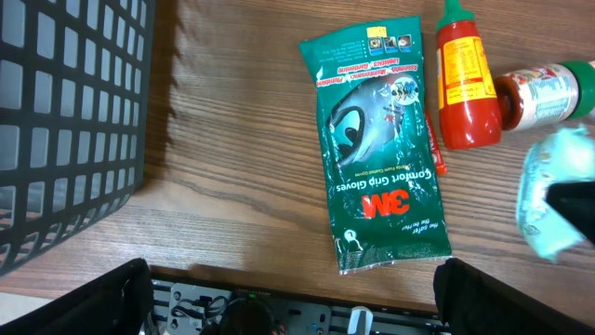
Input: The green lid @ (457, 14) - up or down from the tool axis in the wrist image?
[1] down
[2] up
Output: [2]
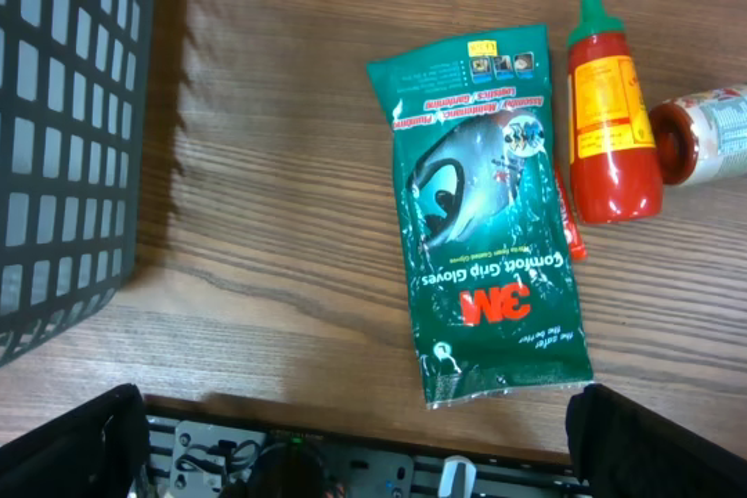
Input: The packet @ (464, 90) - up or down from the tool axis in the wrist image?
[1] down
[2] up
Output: [2]
